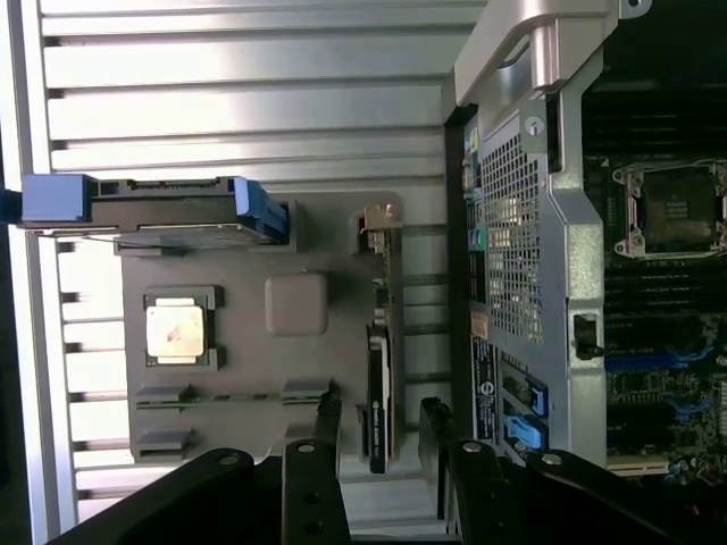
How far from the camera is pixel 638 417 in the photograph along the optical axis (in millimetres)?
350

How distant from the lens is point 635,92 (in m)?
0.339

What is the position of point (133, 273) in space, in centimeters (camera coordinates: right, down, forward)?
(-17.8, -0.4, 34.5)

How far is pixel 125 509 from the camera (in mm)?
78

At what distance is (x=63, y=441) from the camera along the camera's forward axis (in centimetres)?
35.5

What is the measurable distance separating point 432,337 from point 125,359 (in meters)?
0.243

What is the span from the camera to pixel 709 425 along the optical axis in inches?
13.83

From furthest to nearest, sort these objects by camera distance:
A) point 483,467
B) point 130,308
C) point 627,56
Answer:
point 130,308, point 627,56, point 483,467

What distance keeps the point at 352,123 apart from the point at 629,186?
0.220 m

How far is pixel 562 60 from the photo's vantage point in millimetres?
193

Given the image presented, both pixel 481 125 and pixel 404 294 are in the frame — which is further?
pixel 404 294

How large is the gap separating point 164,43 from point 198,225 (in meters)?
0.236

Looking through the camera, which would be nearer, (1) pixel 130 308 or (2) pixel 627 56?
(2) pixel 627 56

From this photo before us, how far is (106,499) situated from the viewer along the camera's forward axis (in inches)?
14.17

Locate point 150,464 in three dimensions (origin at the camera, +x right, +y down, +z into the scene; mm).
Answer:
(-172, 152, 359)

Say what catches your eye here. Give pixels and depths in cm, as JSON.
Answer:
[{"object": "gpu", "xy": [379, 392], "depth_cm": 28.0}]

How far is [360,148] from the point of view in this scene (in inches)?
14.00

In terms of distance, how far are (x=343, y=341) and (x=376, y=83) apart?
8.11 inches
